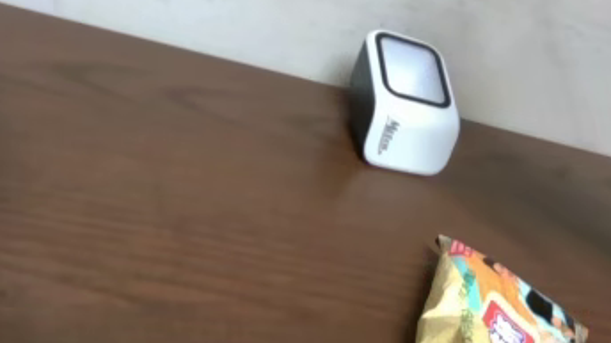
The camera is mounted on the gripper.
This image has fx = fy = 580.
**To put the white barcode scanner at the image centre by sliding the object itself, should it move left or right?
1. right
2. left**
2.

**Sorting the image centre and the white barcode scanner by x descending, which comes first, the object or the centre?
1. the object
2. the centre**
1.

